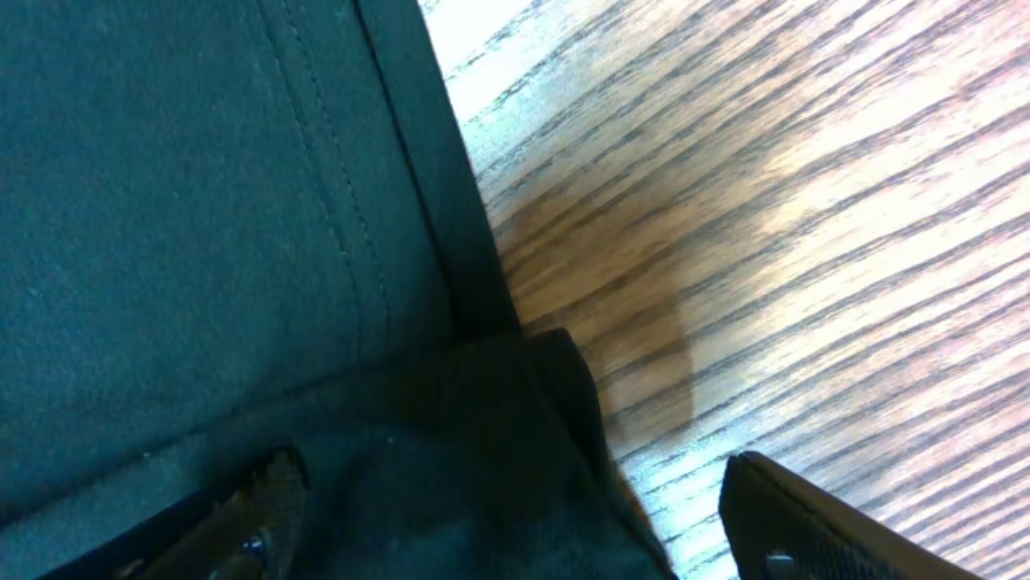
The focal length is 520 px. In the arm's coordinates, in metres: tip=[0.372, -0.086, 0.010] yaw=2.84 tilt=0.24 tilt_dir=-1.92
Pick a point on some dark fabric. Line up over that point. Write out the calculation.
Dark fabric: pixel (448, 443)
Where the gripper would land: (508, 435)
Gap right in the image ~ -0.013 m
Gap up in the image ~ -0.002 m
Image right, in the arm's axes = (cos(yaw), sin(yaw)) = (cos(2.84), sin(2.84)) = (-0.955, 0.297)
Image up, in the arm's axes = (-sin(yaw), cos(yaw)) = (-0.297, -0.955)
Move = gap right * image right + gap up * image up = -0.013 * (-0.955, 0.297) + (-0.002) * (-0.297, -0.955) = (0.013, -0.002) m
Target = tip + move = (0.372, -0.086) + (0.013, -0.002) = (0.385, -0.088) m
Length of the move = sqrt(0.013**2 + (-0.002)**2) = 0.013 m
Lined up before the move (within 0.02 m)? 0.013 < 0.02, so yes
